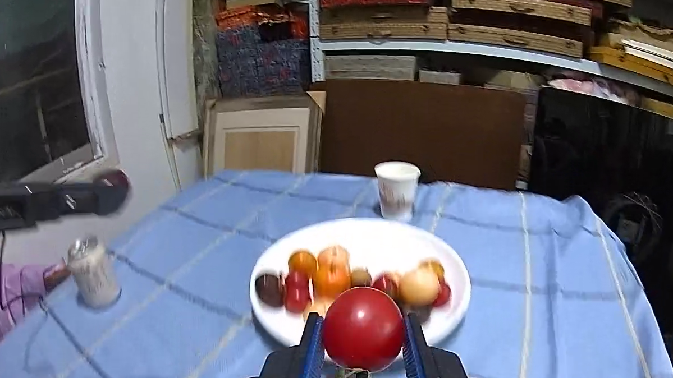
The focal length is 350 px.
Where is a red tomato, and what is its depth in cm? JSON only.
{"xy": [364, 336], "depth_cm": 11.0}
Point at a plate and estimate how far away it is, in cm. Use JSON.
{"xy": [362, 233], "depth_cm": 49.8}
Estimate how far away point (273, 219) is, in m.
0.59
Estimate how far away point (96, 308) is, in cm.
37.6
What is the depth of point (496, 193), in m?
0.66
